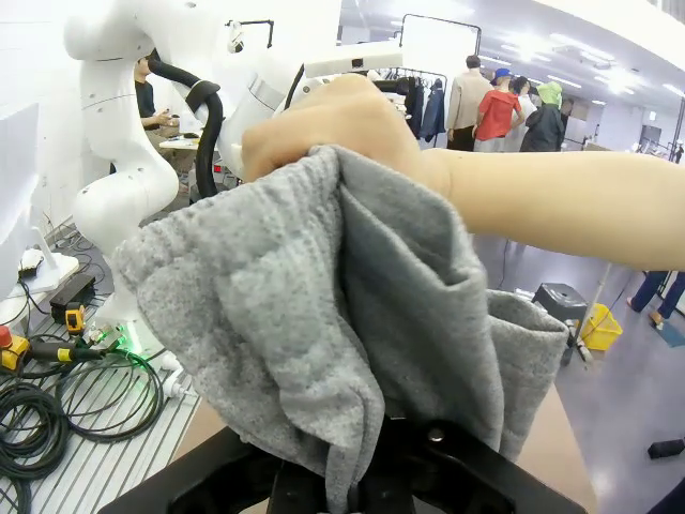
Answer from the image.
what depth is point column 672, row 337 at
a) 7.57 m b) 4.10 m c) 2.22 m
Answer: c
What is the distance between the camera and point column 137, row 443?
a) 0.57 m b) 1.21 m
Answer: a
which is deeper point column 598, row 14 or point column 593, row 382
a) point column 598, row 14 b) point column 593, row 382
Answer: a
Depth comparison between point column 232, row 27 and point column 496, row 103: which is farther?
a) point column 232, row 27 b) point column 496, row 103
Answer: b
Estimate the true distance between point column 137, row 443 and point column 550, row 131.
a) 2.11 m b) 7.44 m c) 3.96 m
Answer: c
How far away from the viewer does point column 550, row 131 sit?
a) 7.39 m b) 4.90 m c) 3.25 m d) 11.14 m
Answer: c
